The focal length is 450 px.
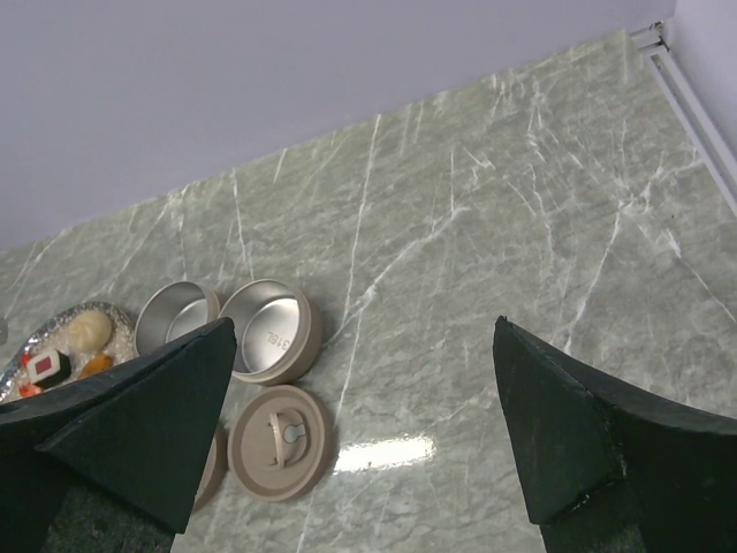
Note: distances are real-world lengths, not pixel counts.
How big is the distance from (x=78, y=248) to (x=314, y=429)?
0.562 meters

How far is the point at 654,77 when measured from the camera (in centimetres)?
51.0

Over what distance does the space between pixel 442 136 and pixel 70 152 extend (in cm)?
54.0

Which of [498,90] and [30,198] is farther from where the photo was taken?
[30,198]

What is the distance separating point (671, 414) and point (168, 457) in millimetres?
103

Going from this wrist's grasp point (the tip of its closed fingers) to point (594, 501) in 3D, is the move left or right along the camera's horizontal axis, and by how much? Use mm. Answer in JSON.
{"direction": "right", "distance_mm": 43}

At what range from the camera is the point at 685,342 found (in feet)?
1.283

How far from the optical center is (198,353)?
121 mm

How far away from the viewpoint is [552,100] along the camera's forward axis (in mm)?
546

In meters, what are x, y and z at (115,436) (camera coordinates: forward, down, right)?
(0.083, 0.030, -0.049)

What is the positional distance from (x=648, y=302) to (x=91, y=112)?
2.315 feet

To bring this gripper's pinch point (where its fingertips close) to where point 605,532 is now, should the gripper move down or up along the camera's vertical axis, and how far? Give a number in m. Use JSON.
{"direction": "down", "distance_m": 0.026}

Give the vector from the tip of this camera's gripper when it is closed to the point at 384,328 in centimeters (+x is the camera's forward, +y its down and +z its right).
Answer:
(34.7, 4.1, 1.2)

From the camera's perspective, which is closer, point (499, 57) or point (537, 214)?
point (537, 214)

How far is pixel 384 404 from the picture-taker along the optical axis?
0.461m

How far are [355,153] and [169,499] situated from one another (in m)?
0.561

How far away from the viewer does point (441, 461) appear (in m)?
0.420

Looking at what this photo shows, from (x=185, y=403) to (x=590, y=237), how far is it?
1.449 ft

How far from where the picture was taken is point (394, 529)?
0.409 meters

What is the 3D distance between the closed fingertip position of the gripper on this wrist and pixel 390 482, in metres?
0.331

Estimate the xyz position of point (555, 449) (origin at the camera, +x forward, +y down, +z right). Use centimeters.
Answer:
(9.5, 3.7, 3.8)

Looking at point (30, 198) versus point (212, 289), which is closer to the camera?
point (212, 289)

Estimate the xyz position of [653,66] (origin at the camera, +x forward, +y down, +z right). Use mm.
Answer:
(519, -241, 321)

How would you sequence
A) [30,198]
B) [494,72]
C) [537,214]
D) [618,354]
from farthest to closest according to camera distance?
1. [30,198]
2. [494,72]
3. [537,214]
4. [618,354]

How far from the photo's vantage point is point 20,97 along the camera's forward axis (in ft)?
1.883

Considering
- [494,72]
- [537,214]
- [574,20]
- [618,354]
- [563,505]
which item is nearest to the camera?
[563,505]

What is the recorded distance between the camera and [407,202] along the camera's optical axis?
55.7 centimetres
